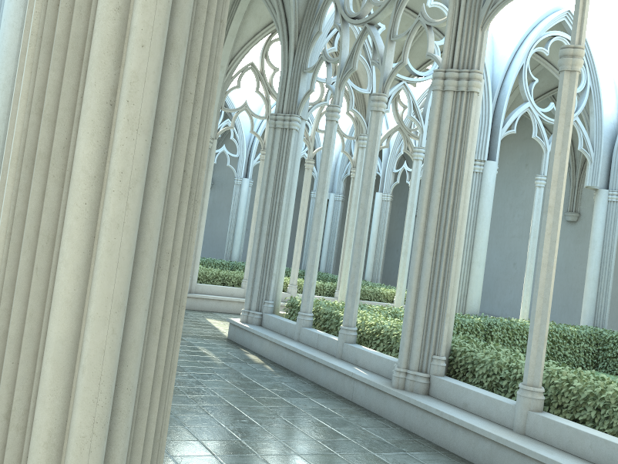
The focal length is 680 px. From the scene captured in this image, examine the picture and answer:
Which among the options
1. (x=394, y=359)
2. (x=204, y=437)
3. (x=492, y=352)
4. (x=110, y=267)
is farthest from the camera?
(x=394, y=359)

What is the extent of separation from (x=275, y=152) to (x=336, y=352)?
4042mm

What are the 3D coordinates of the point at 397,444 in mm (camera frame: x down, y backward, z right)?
(2096, -6845, 870)

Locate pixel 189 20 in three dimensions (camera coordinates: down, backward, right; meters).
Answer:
(-0.76, -2.43, -0.43)

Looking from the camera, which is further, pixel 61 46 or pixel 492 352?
pixel 492 352

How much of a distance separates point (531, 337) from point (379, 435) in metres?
1.84

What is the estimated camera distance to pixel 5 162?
2691 millimetres

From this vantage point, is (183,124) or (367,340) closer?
(183,124)

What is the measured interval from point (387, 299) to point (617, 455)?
1383 centimetres

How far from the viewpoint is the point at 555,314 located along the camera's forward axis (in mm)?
22284

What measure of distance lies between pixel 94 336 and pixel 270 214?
9744mm

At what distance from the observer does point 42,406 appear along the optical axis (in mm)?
2244

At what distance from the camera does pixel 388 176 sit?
24070 millimetres

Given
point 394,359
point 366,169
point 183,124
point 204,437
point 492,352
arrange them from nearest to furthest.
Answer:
point 183,124 → point 204,437 → point 492,352 → point 394,359 → point 366,169

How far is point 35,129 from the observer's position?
2330 millimetres

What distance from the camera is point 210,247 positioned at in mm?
29762

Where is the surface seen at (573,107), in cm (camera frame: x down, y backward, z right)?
(-119, -656, 252)

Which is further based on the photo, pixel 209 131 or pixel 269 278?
pixel 269 278

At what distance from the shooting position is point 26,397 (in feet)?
7.51

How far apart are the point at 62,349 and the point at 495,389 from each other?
6050mm

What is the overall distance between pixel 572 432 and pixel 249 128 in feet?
70.8

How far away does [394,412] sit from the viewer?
774 centimetres

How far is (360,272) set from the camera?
946cm
